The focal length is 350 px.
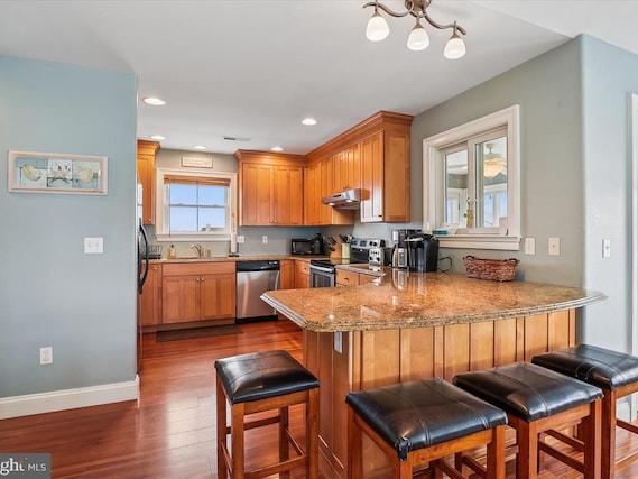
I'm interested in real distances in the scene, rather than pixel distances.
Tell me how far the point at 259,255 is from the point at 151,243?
1.53m

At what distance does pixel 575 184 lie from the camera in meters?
2.10

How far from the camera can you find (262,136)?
4.43 m

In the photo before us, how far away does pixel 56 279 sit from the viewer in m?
2.59

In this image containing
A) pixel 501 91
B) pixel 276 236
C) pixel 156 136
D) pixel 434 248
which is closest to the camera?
pixel 501 91

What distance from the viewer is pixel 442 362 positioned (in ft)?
5.72

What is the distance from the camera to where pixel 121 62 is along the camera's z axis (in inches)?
101

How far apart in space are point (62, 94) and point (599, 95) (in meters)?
3.63

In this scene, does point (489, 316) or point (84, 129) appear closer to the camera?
point (489, 316)

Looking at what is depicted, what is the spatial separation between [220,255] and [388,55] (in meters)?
3.98

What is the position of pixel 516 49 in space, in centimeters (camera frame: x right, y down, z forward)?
(128, -123, 224)

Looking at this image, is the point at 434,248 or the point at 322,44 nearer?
the point at 322,44

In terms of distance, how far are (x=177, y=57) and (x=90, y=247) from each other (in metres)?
1.50

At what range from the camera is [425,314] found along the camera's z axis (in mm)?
1393

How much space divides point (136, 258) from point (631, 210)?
3.56 metres

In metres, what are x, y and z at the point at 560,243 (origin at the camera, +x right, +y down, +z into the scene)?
(1.53, 0.03, 2.18)

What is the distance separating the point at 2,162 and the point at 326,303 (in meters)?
2.52

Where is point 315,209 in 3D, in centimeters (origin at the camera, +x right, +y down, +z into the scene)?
(-4, -45, 527)

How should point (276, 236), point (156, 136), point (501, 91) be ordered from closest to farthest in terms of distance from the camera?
point (501, 91)
point (156, 136)
point (276, 236)

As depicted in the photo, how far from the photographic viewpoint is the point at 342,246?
5069mm

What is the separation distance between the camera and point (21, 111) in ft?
8.33

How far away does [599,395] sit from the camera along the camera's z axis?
1370 mm

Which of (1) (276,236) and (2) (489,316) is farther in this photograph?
(1) (276,236)
